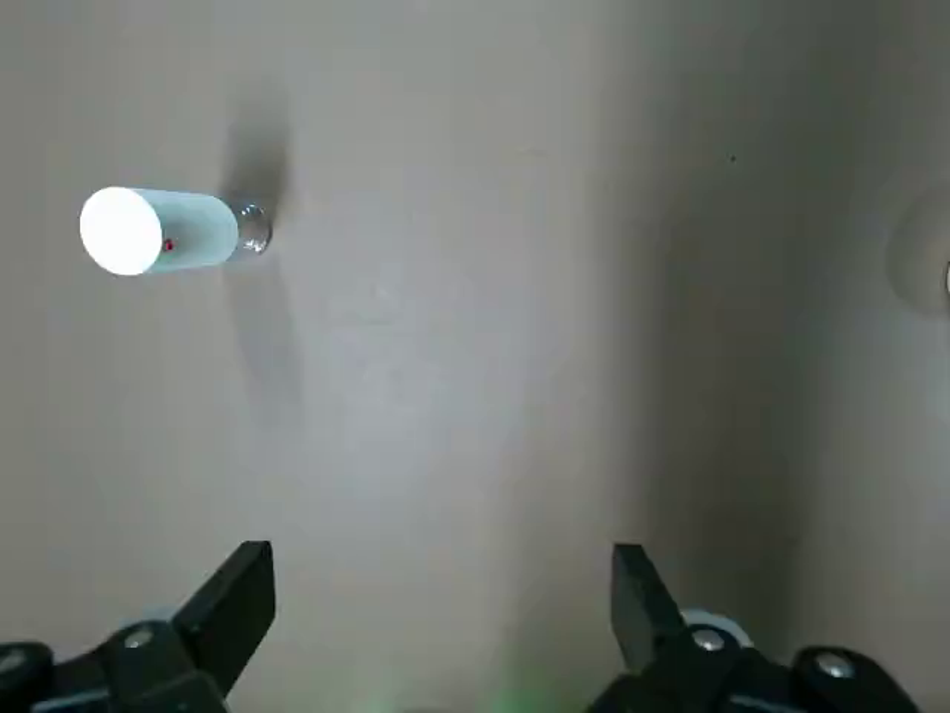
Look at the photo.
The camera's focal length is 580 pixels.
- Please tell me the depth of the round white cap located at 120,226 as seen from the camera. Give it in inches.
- Close to 15.1 in.
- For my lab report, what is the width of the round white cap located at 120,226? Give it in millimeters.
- I'd estimate 54 mm.
